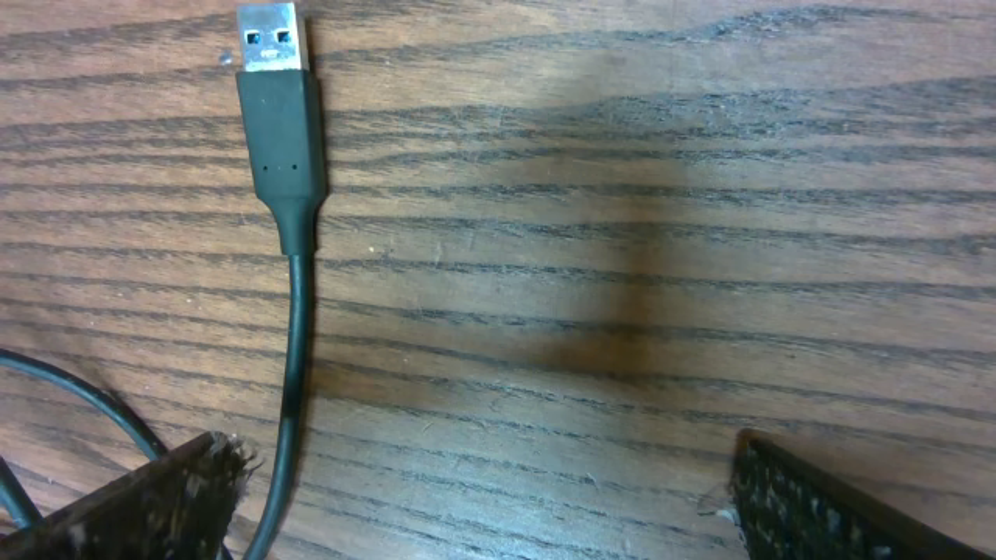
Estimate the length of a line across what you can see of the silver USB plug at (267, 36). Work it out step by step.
Real size: about 1.3 cm
Endpoints: (239, 38), (304, 35)
Size in the image = sqrt((304 - 239)^2 + (38 - 35)^2) = 65 px
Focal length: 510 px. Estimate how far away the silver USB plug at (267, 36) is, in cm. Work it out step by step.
Depth = focal length * real size / size in the image = 510 * 1.3 / 65 = 10.2 cm
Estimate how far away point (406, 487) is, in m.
0.11
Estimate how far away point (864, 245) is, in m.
0.09
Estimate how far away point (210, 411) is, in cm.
12.2
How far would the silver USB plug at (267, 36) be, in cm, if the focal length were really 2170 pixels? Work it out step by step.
Depth = focal length * real size / size in the image = 2170 * 1.3 / 65 = 43.4 cm
